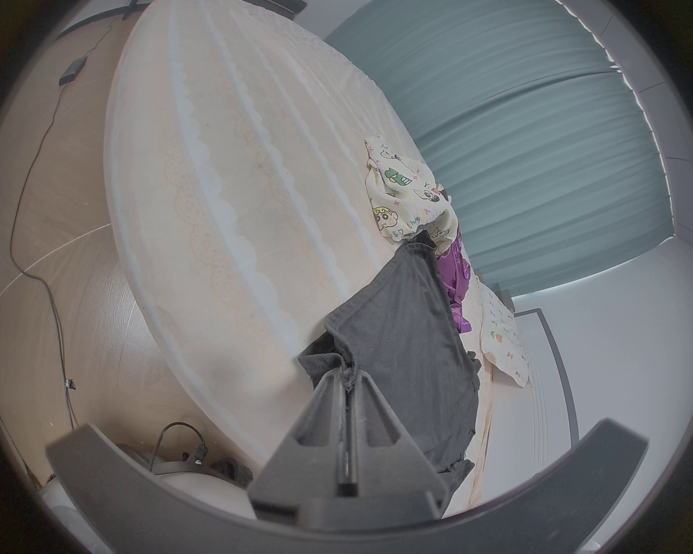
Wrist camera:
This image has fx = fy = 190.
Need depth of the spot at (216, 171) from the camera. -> 11.1 cm
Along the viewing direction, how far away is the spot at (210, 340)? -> 9.3 cm
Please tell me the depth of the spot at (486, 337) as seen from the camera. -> 75.6 cm
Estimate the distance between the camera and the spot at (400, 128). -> 84.3 cm
